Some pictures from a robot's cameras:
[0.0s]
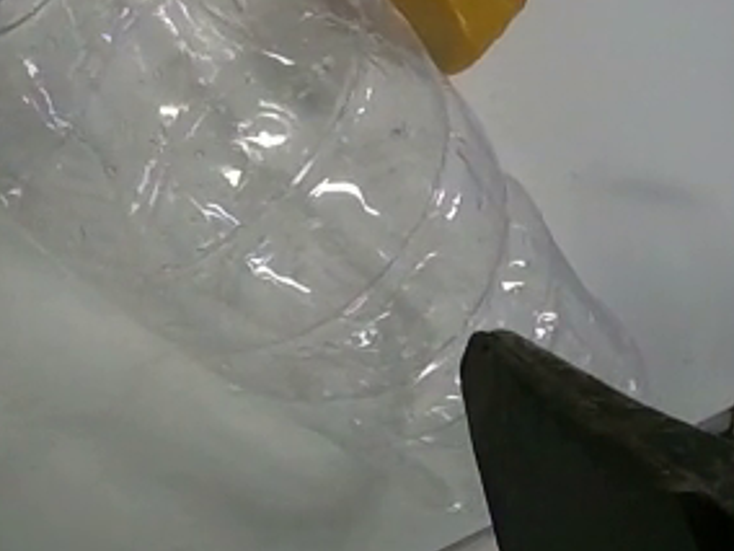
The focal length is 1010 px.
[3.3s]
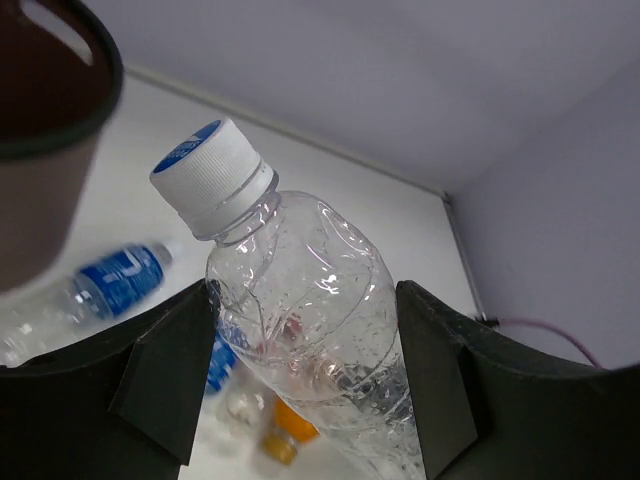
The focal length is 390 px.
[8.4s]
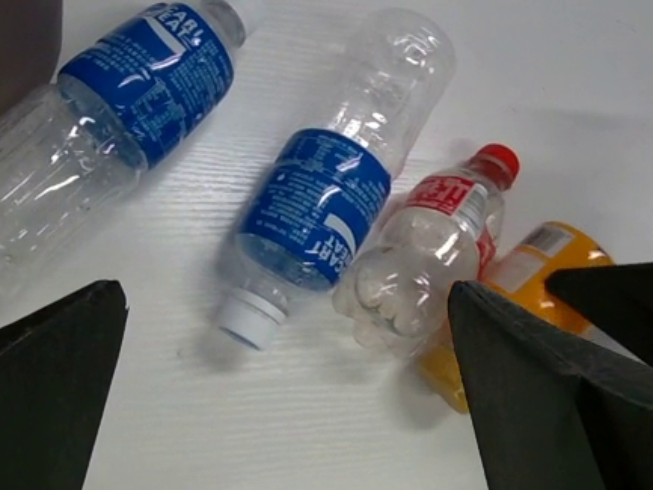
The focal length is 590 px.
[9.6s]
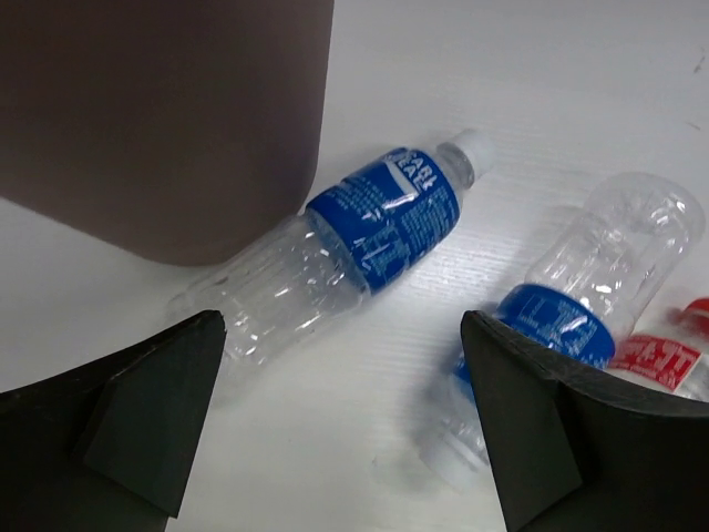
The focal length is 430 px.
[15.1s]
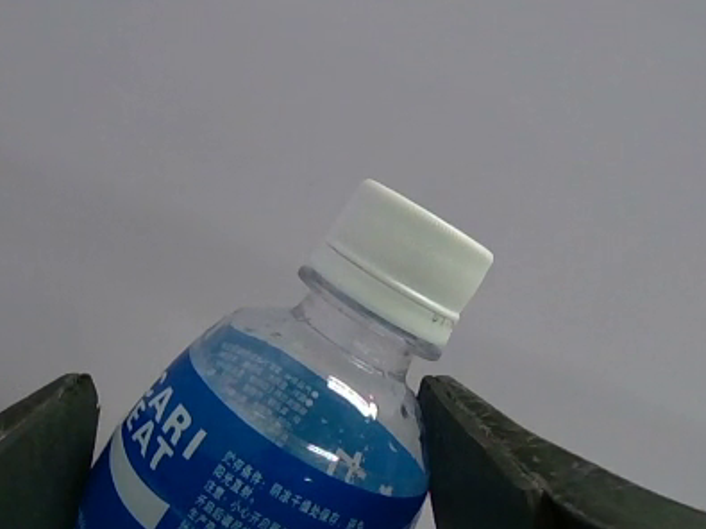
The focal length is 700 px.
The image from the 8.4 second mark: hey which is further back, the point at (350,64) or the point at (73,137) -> the point at (350,64)
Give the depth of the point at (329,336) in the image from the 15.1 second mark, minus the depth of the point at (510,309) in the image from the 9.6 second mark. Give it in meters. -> -0.103 m
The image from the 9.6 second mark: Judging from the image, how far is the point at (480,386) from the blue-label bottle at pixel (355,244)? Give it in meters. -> 0.110 m
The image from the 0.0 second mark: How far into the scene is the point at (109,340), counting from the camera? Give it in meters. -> 0.185 m
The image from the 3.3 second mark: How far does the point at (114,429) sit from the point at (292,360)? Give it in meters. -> 0.063 m
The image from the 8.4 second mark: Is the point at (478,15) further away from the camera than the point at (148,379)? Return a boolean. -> true
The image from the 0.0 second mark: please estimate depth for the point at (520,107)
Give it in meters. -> 0.306 m
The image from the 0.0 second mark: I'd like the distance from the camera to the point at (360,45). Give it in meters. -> 0.140 m
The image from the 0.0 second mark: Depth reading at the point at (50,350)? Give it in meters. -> 0.173 m
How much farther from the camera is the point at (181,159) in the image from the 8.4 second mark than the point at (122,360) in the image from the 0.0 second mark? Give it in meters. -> 0.147 m
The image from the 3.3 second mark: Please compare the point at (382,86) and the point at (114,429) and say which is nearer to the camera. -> the point at (114,429)
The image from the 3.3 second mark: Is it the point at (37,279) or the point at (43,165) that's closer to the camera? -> the point at (43,165)
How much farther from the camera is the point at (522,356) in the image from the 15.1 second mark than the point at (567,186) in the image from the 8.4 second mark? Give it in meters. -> 0.152 m
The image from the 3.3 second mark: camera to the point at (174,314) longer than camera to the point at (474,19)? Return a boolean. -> false
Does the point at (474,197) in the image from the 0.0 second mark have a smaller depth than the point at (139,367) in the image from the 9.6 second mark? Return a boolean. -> false
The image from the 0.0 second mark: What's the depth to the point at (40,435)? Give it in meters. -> 0.175 m
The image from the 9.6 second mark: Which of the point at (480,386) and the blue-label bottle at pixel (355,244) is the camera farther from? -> the blue-label bottle at pixel (355,244)
